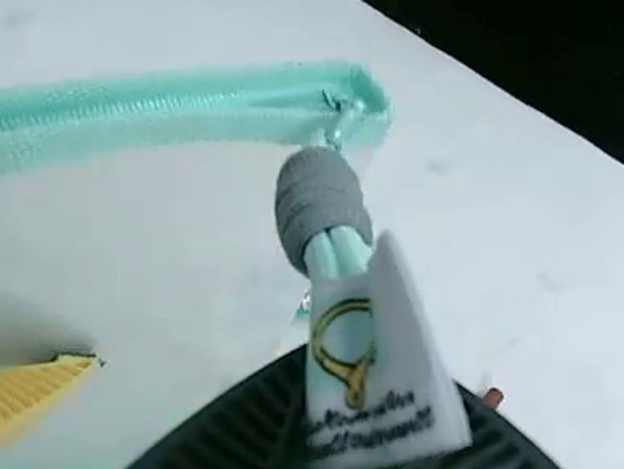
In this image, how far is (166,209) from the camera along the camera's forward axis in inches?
16.15

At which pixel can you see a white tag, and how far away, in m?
(371, 376), 0.109 m

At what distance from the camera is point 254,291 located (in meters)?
0.39

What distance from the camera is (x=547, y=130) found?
0.49 metres

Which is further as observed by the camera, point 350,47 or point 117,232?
point 350,47

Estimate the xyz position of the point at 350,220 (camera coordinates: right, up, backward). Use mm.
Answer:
(7, 3, -134)

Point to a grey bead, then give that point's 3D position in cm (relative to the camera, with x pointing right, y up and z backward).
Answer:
(323, 207), at (0.2, 0.5, -13.5)

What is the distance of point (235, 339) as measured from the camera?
377 mm

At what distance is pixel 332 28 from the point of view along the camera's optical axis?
507mm

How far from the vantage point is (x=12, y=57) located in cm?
44.9

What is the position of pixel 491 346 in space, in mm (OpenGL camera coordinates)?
(102, -63, -402)

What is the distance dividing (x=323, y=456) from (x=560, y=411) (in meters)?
0.32

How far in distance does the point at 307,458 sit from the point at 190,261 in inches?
11.46

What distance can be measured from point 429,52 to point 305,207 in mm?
405

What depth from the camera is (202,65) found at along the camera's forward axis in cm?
47.1

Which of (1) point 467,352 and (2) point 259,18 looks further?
(2) point 259,18

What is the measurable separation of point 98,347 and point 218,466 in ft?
0.91

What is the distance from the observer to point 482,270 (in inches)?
16.80
